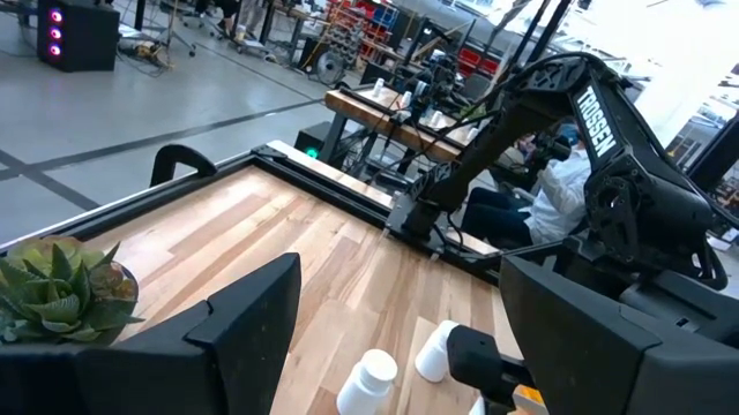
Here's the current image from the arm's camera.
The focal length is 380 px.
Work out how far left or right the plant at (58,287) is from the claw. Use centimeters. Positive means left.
23.4
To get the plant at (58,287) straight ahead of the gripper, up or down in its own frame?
down
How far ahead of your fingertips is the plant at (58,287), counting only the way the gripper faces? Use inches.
5.2
